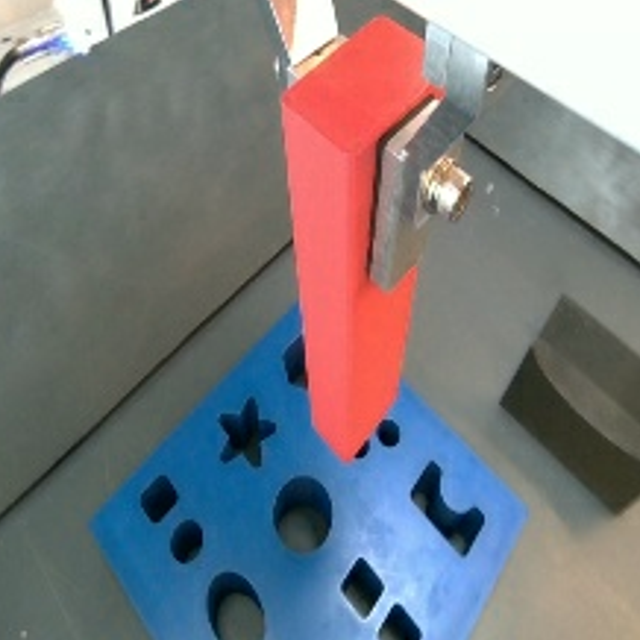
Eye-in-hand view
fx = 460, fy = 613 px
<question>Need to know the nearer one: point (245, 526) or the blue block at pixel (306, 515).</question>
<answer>Point (245, 526).</answer>
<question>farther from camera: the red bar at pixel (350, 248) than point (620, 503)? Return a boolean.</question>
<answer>False</answer>
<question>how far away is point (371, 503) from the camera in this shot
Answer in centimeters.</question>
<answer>Approximately 33.6 cm.</answer>
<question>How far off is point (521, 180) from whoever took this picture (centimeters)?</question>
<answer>Approximately 57.4 cm.</answer>
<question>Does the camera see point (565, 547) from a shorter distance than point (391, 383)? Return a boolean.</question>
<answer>False</answer>
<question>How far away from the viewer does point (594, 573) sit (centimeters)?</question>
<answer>Approximately 36.7 cm.</answer>
